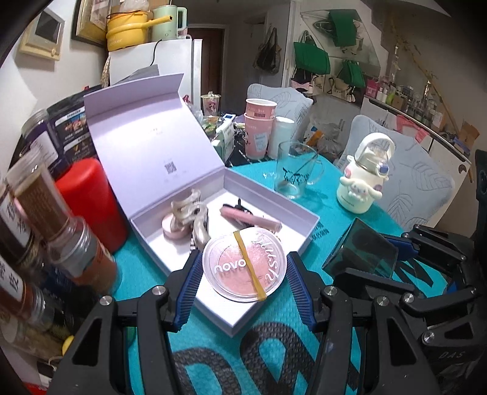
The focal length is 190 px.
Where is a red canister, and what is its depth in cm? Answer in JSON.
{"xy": [91, 200], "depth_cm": 20.5}
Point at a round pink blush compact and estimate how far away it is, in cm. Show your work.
Location: (244, 266)
Endpoints: (205, 277), (286, 255)
Size in pixels = sqrt((286 - 205)**2 + (277 - 255)**2) = 84 px
Physical size ~ 5.4 cm
Depth = focal length * physical size / size in pixels = 190 * 5.4 / 84 = 12.2 cm
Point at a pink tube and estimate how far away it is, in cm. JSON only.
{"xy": [250, 217], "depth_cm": 30.7}
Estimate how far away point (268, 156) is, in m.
0.572
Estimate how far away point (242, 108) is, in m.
2.887
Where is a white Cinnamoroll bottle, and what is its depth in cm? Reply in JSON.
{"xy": [364, 179], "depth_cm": 32.6}
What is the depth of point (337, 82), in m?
1.802
